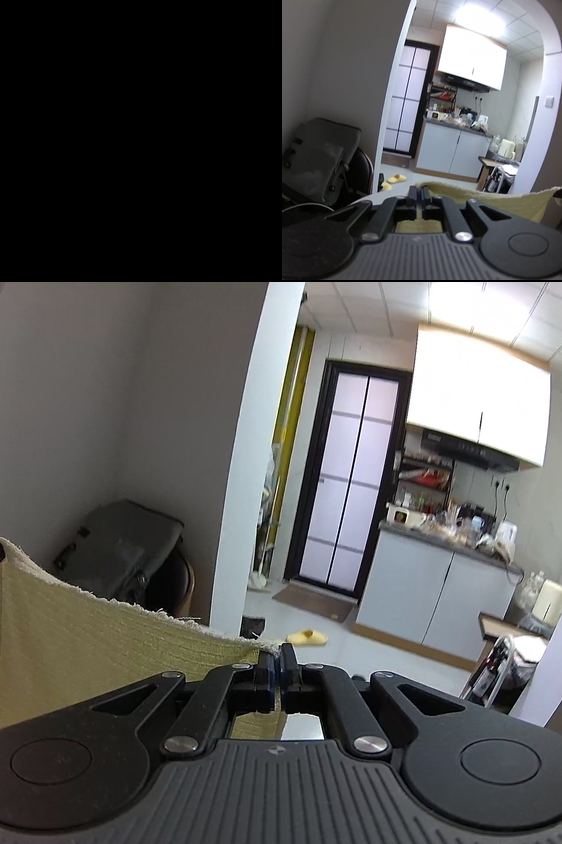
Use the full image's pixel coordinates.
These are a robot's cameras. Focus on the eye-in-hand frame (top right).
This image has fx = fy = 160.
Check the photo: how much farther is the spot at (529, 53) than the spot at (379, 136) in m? Roughly 0.9 meters farther from the camera.
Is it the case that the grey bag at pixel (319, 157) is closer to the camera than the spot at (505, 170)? Yes
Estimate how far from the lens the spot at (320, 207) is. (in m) Estimated at 0.5 meters.
